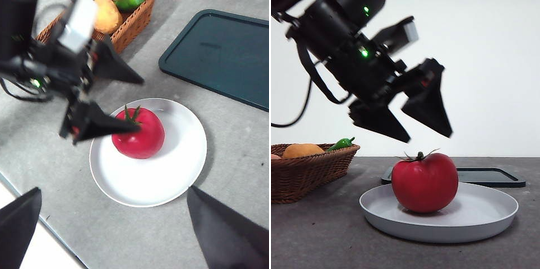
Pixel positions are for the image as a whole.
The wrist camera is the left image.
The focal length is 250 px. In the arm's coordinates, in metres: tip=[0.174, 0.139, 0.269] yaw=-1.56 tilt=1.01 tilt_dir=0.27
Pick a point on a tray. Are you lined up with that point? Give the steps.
Tray: pixel (236, 56)
Going straight down, the gripper lands at: (189, 262)
Error right in the image ≈ 0.128 m
Error up in the image ≈ 0.304 m
Image right, in the arm's axes = (cos(yaw), sin(yaw)) = (cos(-1.56), sin(-1.56)) = (0.011, -1.000)
Image up, in the arm's axes = (-sin(yaw), cos(yaw)) = (1.000, 0.011)
Move = error right · image right + error up · image up = 0.128 · (0.011, -1.000) + 0.304 · (1.000, 0.011) = (0.305, -0.125) m
New position = tip + move = (0.174, 0.139) + (0.305, -0.125) = (0.479, 0.014) m
Length of the move = √(0.305² + (-0.125)²) = 0.330 m
Lined up (within 0.02 m)? 0.330 ≥ 0.02, so no
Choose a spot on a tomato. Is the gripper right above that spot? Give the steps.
Tomato: pixel (139, 135)
Going straight down, the gripper lands at: (189, 262)
Error right in the image ≈ -0.033 m
Error up in the image ≈ 0.149 m
Image right, in the arm's axes = (cos(yaw), sin(yaw)) = (cos(-1.56), sin(-1.56)) = (0.011, -1.000)
Image up, in the arm's axes = (-sin(yaw), cos(yaw)) = (1.000, 0.011)
Move = error right · image right + error up · image up = -0.033 · (0.011, -1.000) + 0.149 · (1.000, 0.011) = (0.149, 0.035) m
New position = tip + move = (0.174, 0.139) + (0.149, 0.035) = (0.323, 0.174) m
Length of the move = √(0.149² + 0.035²) = 0.153 m
Lined up (within 0.02 m)? 0.153 ≥ 0.02, so no
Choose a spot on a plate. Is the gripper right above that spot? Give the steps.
Plate: pixel (177, 168)
Going straight down, the gripper lands at: (189, 262)
Error right in the image ≈ 0.004 m
Error up in the image ≈ 0.121 m
Image right, in the arm's axes = (cos(yaw), sin(yaw)) = (cos(-1.56), sin(-1.56)) = (0.011, -1.000)
Image up, in the arm's axes = (-sin(yaw), cos(yaw)) = (1.000, 0.011)
Move = error right · image right + error up · image up = 0.004 · (0.011, -1.000) + 0.121 · (1.000, 0.011) = (0.121, -0.003) m
New position = tip + move = (0.174, 0.139) + (0.121, -0.003) = (0.295, 0.136) m
Length of the move = √(0.121² + (-0.003)²) = 0.121 m
Lined up (within 0.02 m)? 0.121 ≥ 0.02, so no
